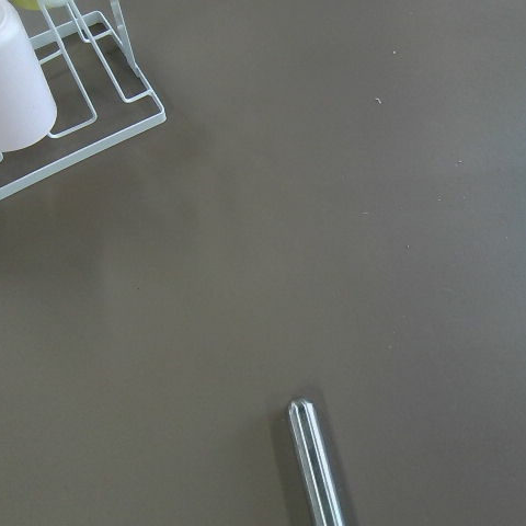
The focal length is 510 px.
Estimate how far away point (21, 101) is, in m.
0.349
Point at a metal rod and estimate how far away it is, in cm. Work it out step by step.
Position in the image: (313, 460)
Edge pixels: (301, 467), (328, 460)
Apparent span = √((328 - 301)² + (467 - 460)²) = 28 px
Real span ≈ 2.2 cm
Depth = focal length × real span / apparent span = 510 × 2.2 / 28 = 40.1 cm
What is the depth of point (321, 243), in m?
0.458
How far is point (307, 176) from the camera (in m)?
0.475
